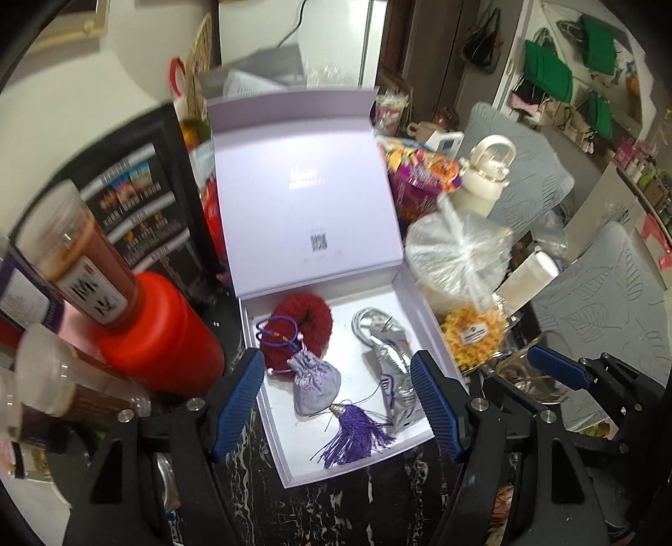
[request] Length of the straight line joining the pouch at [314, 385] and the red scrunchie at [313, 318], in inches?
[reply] I get 3.2 in.
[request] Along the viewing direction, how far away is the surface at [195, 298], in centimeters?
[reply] Close to 30.1 cm.
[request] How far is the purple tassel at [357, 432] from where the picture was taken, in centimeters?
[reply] Depth: 26.4 cm.
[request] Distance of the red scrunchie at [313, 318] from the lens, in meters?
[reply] Estimated at 0.300 m.
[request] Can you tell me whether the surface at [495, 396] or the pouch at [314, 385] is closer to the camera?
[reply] The surface at [495, 396] sits closer.
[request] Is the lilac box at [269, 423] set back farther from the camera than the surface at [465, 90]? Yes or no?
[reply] No.
